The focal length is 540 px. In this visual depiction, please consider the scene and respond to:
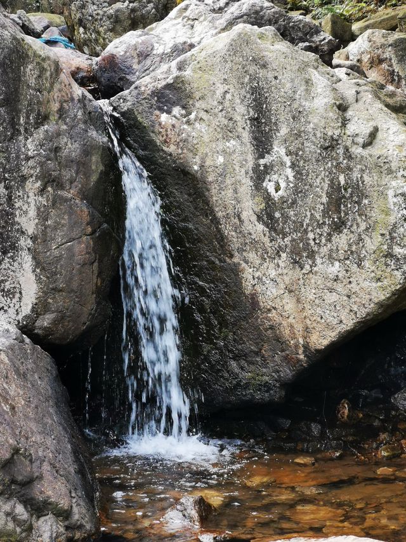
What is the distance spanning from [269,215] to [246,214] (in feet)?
0.67

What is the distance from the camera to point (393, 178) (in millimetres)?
4164

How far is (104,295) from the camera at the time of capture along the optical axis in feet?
14.8

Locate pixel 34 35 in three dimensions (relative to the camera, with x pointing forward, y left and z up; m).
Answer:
(7.92, 2.47, 3.44)

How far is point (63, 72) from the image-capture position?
441 centimetres

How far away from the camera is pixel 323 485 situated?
155 inches

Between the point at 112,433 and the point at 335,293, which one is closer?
the point at 335,293

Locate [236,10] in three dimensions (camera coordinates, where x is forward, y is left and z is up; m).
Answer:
(5.91, -0.37, 2.85)

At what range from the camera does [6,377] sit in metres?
3.13

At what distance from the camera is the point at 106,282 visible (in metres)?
4.49

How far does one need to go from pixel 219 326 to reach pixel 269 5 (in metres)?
3.80

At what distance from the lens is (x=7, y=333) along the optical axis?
3438mm

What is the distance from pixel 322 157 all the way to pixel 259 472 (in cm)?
257

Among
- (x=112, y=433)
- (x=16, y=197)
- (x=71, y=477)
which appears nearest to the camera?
(x=71, y=477)

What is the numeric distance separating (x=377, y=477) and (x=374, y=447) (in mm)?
609

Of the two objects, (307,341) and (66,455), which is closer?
(66,455)

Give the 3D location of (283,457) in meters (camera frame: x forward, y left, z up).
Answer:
(4.53, -0.68, -1.57)

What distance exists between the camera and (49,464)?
3.02 m

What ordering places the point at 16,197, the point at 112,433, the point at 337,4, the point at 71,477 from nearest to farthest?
1. the point at 71,477
2. the point at 16,197
3. the point at 112,433
4. the point at 337,4

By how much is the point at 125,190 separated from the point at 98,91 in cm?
232

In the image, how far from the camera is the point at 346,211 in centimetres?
430

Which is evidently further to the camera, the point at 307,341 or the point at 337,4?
the point at 337,4

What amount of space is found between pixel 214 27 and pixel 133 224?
96.1 inches
